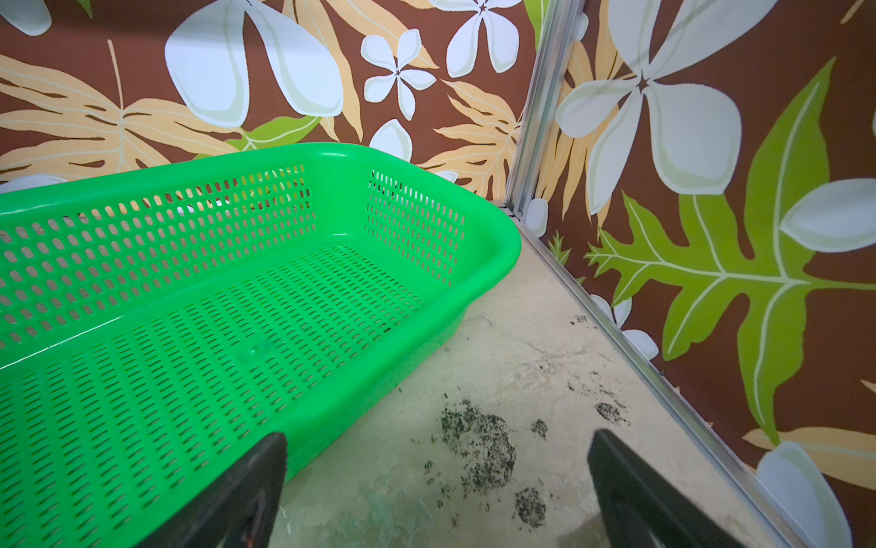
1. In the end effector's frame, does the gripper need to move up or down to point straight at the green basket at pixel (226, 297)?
down
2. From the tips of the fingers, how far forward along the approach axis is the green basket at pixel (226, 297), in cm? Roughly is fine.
18 centimetres
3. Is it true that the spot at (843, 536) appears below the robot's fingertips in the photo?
yes
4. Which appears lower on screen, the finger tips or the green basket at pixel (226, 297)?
the finger tips
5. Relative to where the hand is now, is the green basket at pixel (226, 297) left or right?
left
